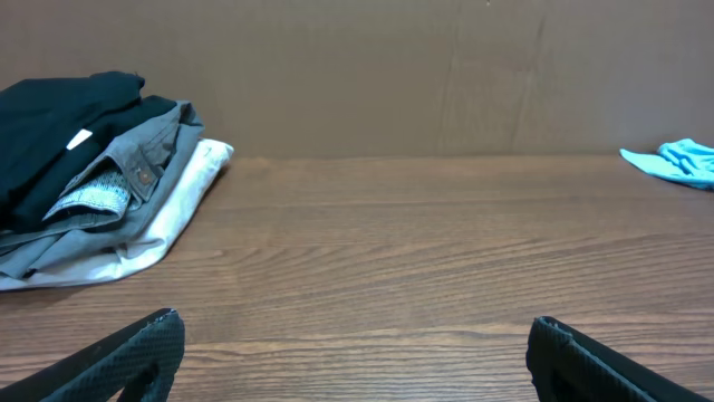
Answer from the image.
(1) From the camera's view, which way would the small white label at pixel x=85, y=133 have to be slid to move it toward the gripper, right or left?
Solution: right
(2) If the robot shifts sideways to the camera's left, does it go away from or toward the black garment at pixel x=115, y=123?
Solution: toward
